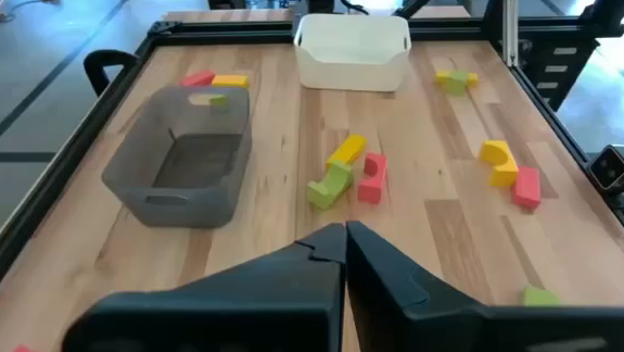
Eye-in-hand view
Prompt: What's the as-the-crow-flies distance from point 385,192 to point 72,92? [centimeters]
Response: 220.4 cm

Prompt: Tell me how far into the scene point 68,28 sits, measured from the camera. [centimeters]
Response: 256.6 cm

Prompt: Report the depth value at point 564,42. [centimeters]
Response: 74.2 cm

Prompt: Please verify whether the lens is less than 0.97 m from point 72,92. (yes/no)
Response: no

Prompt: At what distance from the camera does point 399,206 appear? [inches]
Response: 17.6 in

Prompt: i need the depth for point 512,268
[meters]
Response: 0.384 m

